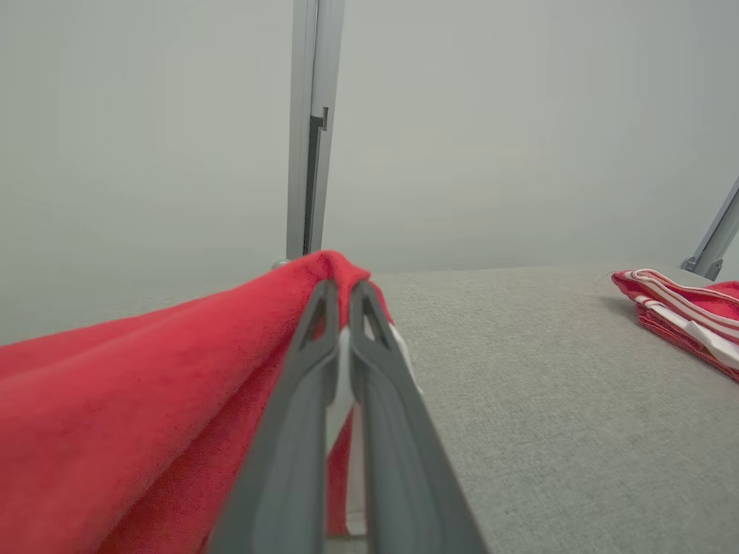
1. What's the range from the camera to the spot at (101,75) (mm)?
439 millimetres.
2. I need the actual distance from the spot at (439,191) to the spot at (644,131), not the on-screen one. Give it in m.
My estimate is 0.436 metres.
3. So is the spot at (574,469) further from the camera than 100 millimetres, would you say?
Yes
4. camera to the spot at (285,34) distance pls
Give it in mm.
481 millimetres or so.
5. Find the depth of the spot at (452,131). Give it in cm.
Somewhere near 62.6 centimetres.
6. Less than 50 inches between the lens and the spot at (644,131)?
Yes
